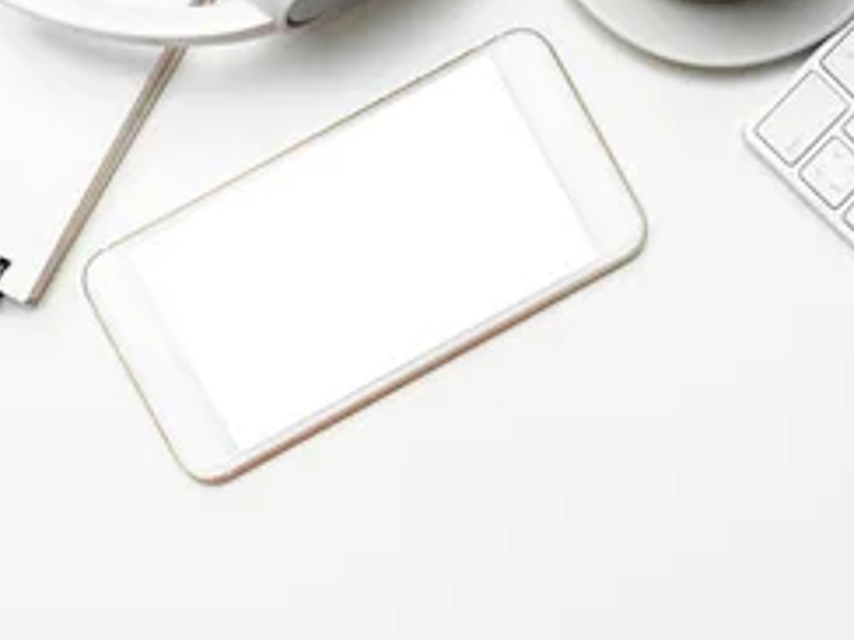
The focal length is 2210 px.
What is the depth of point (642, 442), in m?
0.69
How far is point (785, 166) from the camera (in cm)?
67.6
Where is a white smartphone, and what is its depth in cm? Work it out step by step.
Position in the image: (369, 257)
Edge pixels: (138, 382), (593, 131)
Apparent size = sqrt((593 - 138)^2 + (382 - 131)^2) = 520 px
Actual size ≈ 16.0 cm
Depth = focal length * actual size / apparent size = 2210 * 16.0 / 520 = 68.0 cm
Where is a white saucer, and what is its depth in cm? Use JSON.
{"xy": [712, 19], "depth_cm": 67.5}
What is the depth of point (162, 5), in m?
0.67
